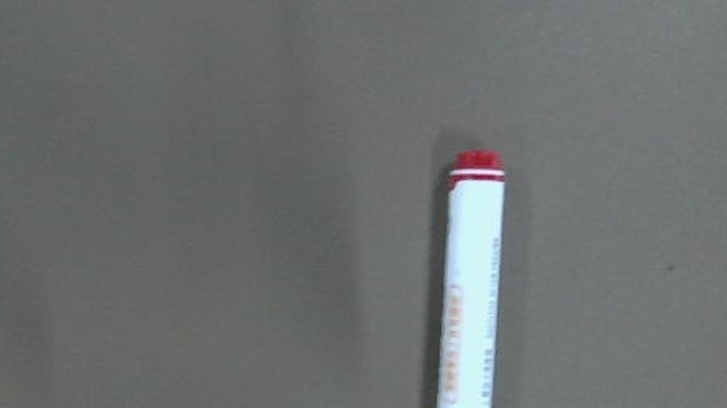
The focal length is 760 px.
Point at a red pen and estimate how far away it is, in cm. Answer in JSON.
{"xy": [475, 181], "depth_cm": 21.9}
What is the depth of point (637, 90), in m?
0.232
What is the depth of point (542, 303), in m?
0.233
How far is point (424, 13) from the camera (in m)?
0.228
